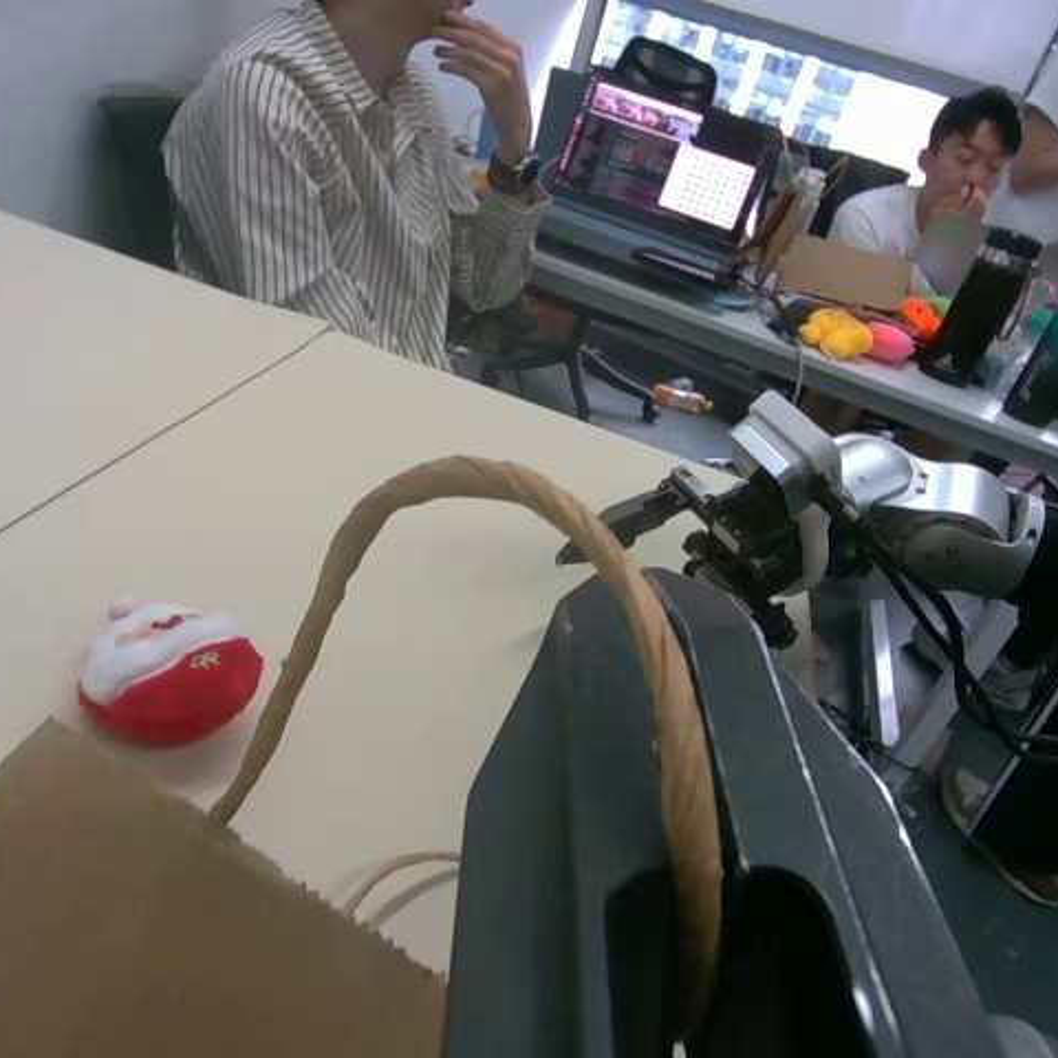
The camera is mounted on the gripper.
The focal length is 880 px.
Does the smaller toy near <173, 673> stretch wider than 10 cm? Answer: no
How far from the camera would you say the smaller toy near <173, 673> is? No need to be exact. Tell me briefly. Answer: Somewhere near 31 cm.
